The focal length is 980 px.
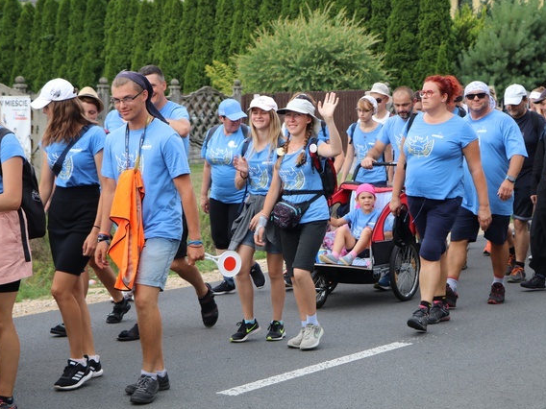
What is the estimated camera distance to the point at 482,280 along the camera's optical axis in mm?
10901

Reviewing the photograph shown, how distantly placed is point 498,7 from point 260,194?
2554 centimetres

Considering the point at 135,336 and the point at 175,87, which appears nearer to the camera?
the point at 135,336

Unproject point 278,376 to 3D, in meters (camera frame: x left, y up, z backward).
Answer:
(-0.04, -1.18, -6.70)

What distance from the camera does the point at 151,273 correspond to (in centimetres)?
597

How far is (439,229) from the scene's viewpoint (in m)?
8.14

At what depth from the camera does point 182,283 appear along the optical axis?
11.1m

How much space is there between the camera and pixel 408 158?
8316 mm

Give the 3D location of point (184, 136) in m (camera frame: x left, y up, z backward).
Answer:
(0.74, 0.57, -8.22)

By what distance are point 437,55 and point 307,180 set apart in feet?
75.7

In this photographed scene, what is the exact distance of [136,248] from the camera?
595cm

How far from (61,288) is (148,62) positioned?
88.1 ft

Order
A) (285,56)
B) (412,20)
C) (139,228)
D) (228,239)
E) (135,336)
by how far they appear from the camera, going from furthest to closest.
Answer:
(412,20), (285,56), (228,239), (135,336), (139,228)

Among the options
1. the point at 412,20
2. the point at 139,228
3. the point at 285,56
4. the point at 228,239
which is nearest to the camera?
the point at 139,228

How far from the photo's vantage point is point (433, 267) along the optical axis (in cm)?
819

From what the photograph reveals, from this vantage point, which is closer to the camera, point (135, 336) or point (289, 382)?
point (289, 382)

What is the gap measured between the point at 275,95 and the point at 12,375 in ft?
61.4

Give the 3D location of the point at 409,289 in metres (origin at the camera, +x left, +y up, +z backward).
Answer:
(-1.37, -0.85, -9.84)

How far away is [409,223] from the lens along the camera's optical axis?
31.9ft

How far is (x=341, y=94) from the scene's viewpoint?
24306 millimetres

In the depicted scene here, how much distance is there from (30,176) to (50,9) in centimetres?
2975

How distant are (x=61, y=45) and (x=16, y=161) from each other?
29581 millimetres

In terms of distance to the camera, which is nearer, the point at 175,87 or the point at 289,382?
the point at 289,382
